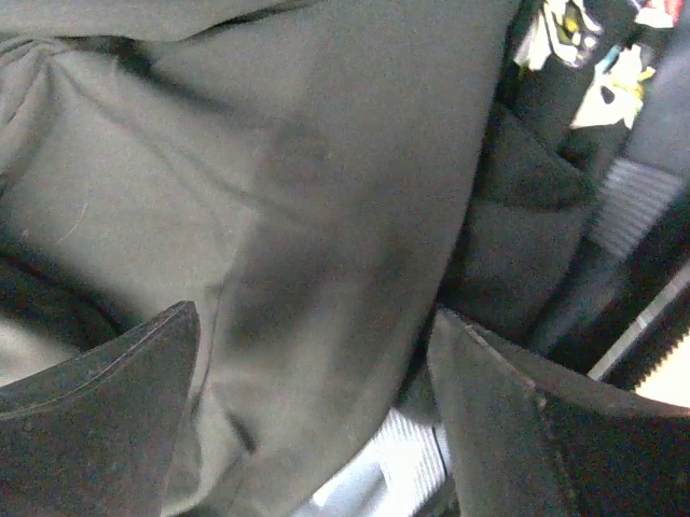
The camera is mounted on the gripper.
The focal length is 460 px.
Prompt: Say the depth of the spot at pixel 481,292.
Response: That's 13.4 cm.

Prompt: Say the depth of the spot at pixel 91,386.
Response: That's 7.8 cm.

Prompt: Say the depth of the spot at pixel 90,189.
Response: That's 16.5 cm.

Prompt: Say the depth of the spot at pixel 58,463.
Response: That's 6.5 cm.

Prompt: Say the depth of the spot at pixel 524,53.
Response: That's 12.3 cm.

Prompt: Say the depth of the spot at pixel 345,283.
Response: That's 14.3 cm.

